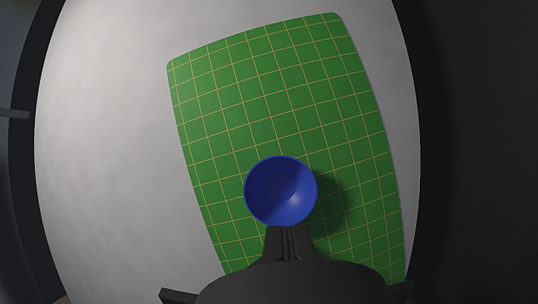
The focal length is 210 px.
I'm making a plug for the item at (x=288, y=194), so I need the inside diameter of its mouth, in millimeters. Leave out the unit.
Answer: 92
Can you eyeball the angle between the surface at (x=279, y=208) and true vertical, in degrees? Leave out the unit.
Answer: 48
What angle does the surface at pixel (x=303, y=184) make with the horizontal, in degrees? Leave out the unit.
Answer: 46
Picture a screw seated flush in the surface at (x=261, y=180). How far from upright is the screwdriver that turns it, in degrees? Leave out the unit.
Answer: 40
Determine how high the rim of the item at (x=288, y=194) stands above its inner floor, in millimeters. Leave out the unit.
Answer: 41
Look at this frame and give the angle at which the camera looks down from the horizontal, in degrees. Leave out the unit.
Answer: 86
